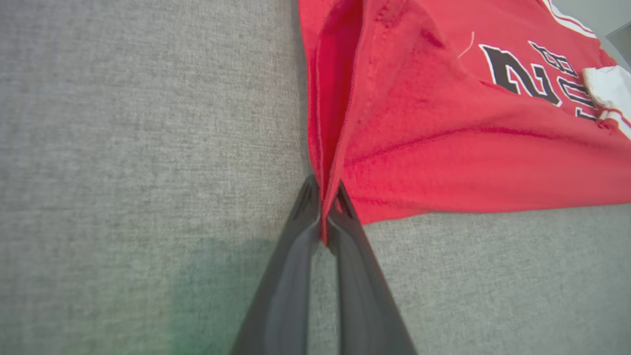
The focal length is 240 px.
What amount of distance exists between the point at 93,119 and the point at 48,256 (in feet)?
0.15

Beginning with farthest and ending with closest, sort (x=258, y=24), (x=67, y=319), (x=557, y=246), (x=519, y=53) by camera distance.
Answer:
(x=519, y=53) → (x=557, y=246) → (x=258, y=24) → (x=67, y=319)

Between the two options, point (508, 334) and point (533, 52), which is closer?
point (508, 334)

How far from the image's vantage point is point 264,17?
0.12 metres

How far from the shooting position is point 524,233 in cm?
13.1

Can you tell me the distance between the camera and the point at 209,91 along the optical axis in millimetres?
95

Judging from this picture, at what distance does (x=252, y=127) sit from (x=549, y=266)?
0.18 metres

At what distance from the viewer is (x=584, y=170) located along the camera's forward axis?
16.0 cm

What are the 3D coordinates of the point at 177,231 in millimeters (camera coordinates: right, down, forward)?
(-46, 21, 80)

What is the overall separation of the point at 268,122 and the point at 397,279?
0.09 metres

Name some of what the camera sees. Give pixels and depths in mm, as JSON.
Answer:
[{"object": "red hem", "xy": [324, 217], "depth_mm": 83}]

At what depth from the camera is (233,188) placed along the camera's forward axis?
8.8 cm

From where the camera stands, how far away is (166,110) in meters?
0.09

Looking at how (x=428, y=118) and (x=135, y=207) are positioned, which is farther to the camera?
(x=428, y=118)

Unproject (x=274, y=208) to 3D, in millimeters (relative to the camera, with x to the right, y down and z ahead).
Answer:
(-15, 15, 91)

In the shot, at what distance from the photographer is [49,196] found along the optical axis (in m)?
0.07

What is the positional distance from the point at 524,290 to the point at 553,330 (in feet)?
0.11

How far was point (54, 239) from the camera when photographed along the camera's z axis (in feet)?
0.22
